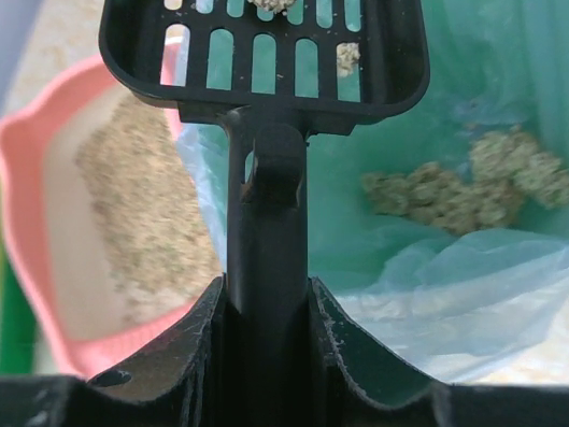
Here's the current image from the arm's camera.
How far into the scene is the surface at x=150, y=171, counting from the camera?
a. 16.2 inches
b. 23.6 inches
b
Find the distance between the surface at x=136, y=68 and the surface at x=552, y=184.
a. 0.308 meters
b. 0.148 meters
a
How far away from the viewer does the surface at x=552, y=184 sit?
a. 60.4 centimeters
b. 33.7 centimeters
b
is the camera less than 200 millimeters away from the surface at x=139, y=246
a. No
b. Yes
a
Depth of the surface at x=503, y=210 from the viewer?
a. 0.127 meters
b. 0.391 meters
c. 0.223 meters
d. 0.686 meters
b
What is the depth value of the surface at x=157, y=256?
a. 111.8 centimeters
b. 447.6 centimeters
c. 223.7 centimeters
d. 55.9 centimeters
d
